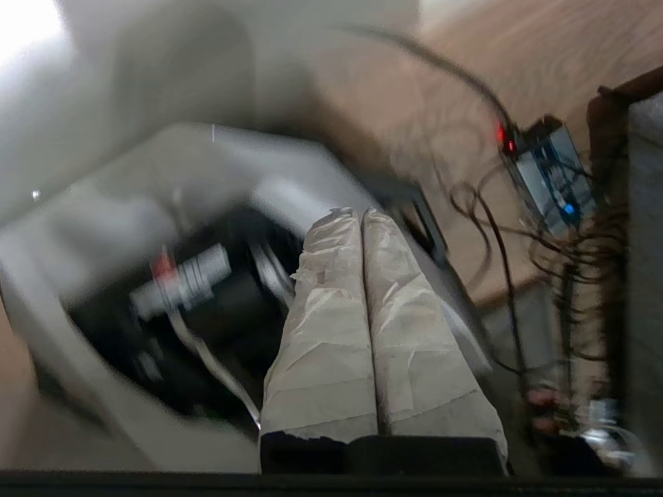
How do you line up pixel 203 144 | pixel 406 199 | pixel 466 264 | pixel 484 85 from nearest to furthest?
pixel 203 144 → pixel 406 199 → pixel 484 85 → pixel 466 264

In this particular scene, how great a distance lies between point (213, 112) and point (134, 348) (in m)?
0.347

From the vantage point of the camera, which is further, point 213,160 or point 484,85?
point 484,85

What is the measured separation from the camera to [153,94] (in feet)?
2.033

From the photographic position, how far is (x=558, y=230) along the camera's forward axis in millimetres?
894

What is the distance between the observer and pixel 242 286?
1.820 ft

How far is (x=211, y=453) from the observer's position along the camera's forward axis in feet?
2.374

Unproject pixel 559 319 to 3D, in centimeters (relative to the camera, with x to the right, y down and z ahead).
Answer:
(53.8, 16.7, 106.1)

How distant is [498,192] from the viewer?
2.756ft

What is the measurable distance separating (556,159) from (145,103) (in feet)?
2.245

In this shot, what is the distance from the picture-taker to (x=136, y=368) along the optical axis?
591 mm

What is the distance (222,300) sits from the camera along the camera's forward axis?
22.14 inches

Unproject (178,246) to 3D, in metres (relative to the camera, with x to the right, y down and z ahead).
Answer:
(-0.170, -0.003, 0.494)

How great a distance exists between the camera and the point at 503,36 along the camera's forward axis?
677mm

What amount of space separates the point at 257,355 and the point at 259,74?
400 millimetres

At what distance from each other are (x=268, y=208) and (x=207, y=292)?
0.142 metres

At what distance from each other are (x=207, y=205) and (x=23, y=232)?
0.188 meters

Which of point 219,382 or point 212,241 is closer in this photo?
point 212,241

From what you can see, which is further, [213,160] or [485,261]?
[485,261]

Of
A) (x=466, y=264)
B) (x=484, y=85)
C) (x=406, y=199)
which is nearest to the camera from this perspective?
(x=406, y=199)

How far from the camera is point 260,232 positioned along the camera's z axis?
51.2cm

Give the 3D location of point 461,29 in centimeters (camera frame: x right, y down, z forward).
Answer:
(19.2, -32.2, 65.9)

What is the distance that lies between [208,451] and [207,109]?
54.1 centimetres
